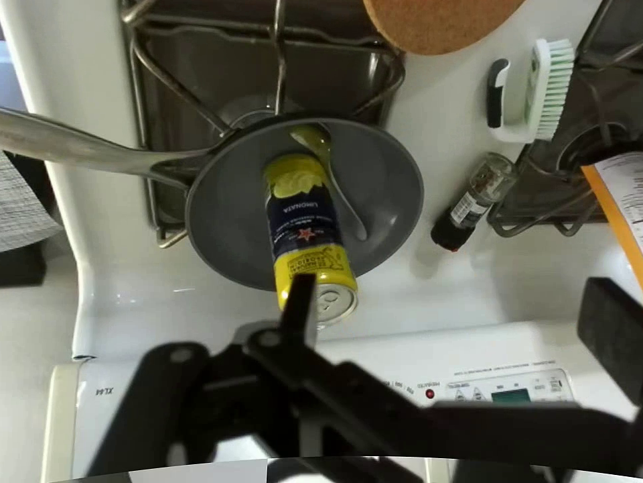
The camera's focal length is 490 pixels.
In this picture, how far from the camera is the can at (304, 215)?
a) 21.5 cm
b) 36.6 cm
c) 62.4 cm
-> b
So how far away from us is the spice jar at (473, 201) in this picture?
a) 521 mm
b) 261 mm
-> a
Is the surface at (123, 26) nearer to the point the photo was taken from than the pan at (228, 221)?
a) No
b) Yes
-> b
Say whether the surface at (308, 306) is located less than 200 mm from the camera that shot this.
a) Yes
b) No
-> a
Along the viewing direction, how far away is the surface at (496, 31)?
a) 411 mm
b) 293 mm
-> a
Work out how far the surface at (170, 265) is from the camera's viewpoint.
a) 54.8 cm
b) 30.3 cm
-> a
